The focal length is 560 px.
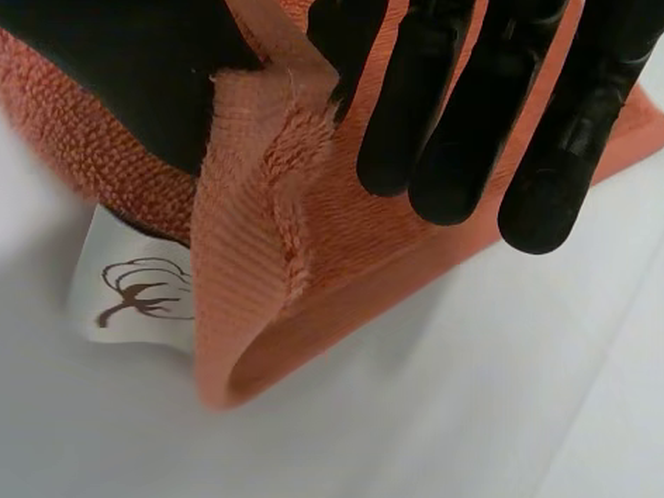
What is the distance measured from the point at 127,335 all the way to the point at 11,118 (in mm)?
68

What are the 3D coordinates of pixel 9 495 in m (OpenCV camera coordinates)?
(-0.072, 0.055, 0.128)

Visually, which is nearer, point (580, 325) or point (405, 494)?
point (405, 494)

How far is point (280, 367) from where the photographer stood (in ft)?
0.533

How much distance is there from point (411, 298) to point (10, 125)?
0.428 ft

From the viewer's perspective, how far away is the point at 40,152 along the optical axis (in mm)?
154

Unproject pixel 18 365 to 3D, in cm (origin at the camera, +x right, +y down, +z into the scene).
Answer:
(-7.4, 2.8, 13.6)

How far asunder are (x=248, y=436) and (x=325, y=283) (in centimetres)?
5.2

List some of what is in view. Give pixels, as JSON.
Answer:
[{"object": "towel", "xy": [258, 227]}, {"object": "white label", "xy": [131, 286]}]

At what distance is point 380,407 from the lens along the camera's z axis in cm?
17.3

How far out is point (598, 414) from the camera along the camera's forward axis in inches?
8.42

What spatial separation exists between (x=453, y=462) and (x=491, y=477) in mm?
16

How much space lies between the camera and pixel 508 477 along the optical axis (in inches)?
7.29

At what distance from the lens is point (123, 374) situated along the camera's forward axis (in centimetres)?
14.5

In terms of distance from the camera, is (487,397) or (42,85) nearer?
(42,85)

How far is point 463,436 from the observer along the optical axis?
18.3 centimetres

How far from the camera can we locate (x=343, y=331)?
175 mm

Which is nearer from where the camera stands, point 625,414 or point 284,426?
point 284,426
